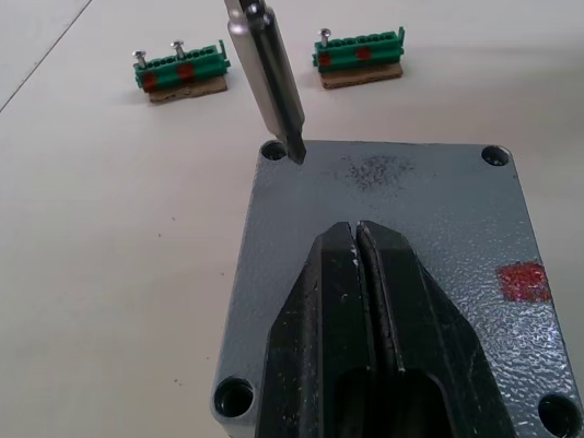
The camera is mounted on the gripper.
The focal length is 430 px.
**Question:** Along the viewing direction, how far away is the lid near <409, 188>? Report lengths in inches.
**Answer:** approximately 4.6 in

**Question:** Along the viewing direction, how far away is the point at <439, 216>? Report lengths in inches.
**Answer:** approximately 4.3 in

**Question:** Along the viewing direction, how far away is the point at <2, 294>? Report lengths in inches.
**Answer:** approximately 7.5 in

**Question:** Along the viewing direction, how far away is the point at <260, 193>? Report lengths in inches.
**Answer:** approximately 4.7 in

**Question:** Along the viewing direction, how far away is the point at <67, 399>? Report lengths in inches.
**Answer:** approximately 6.4 in

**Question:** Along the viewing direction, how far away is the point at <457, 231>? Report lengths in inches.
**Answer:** approximately 4.2 in

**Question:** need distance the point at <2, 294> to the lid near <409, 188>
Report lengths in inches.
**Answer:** approximately 7.0 in

